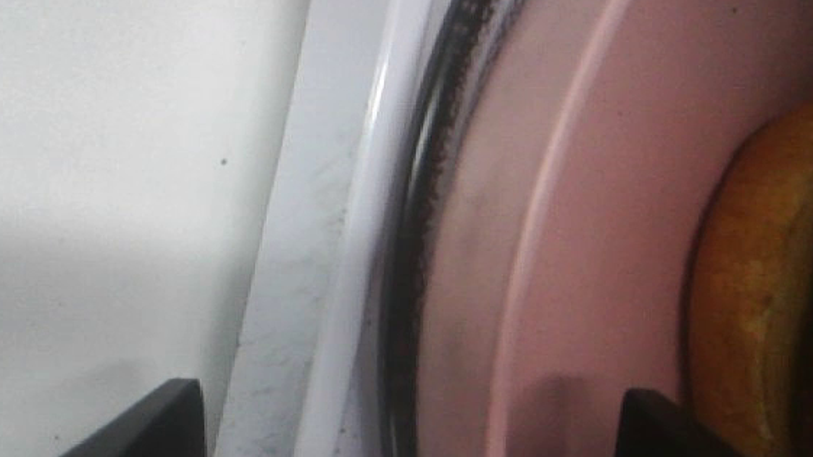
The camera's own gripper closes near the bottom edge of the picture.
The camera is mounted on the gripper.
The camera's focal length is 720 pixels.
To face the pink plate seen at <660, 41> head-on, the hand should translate 4.7 cm to the right and 5.9 cm up.
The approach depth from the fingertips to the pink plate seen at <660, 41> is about 4.4 cm.
